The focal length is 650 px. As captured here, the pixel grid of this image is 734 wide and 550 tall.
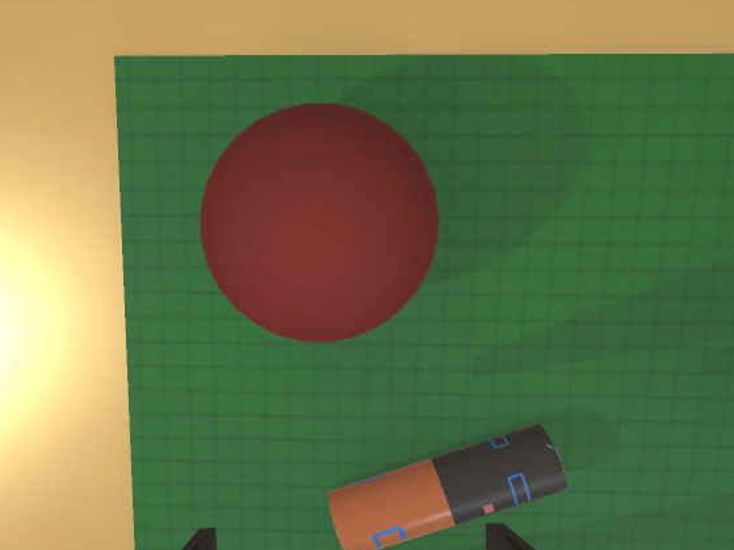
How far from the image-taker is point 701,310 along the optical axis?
0.216 m

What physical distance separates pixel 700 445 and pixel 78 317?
0.673 ft

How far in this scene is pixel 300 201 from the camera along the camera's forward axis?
0.141m

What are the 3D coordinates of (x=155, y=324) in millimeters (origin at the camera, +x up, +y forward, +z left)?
(-16, 203, 68)

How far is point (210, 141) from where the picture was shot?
0.196 metres

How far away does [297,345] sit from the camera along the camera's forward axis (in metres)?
0.208

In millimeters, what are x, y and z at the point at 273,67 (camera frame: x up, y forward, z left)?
(62, 194, 28)

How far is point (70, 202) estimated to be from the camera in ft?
0.645

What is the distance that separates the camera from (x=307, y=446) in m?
0.213

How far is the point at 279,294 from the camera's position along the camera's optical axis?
14.7cm

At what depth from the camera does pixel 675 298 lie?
0.215 metres

